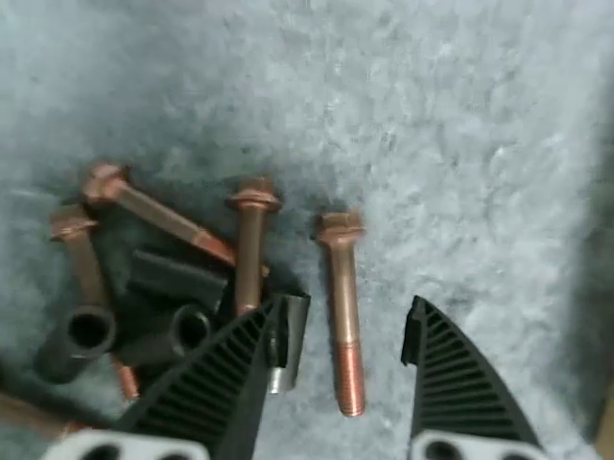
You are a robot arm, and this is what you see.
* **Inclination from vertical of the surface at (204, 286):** 88°
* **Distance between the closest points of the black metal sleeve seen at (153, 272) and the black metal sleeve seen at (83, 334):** 9 mm
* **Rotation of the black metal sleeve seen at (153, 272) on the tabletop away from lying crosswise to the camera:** 18°
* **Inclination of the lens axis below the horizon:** 86°
